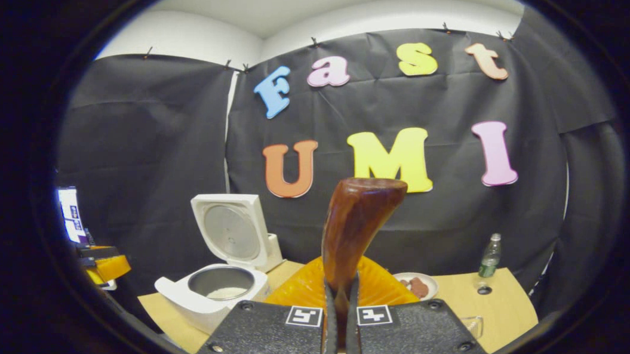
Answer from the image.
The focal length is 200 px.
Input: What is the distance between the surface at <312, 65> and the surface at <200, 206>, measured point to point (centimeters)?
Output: Straight line: 94.9 centimeters.
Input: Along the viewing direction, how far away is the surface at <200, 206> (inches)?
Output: Estimated at 17.5 inches.
